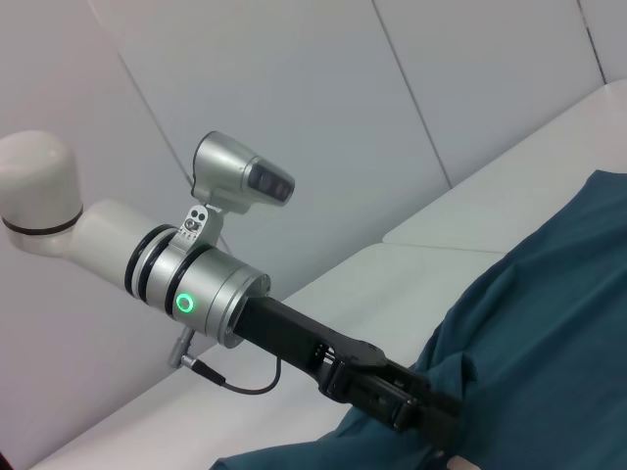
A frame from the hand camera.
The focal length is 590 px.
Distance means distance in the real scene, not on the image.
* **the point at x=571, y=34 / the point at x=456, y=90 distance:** 272 mm.
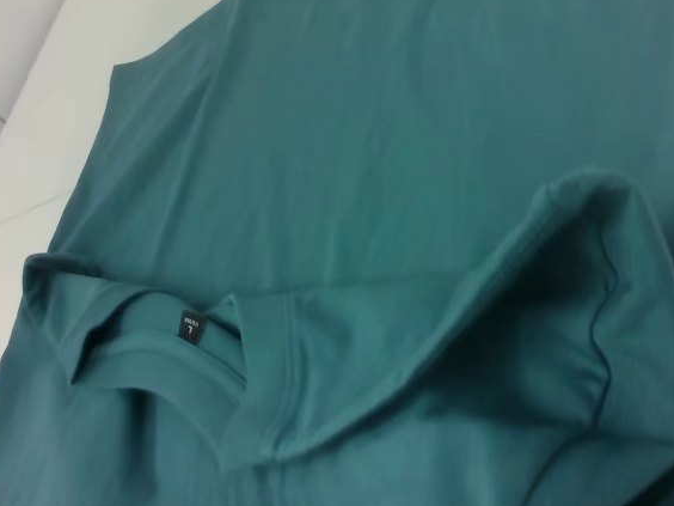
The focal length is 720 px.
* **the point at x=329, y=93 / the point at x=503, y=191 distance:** 164 mm.
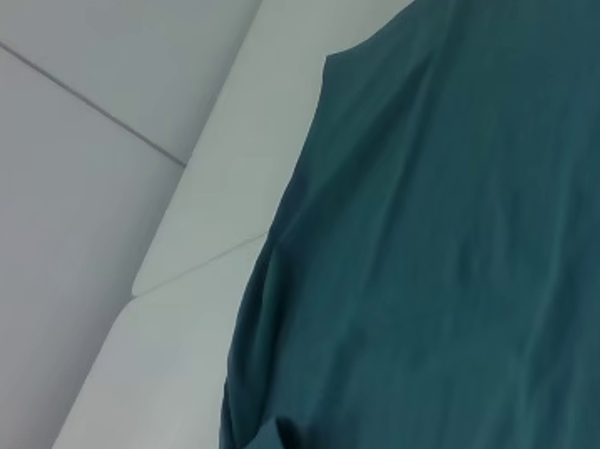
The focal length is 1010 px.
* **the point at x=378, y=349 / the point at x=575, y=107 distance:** 175 mm.
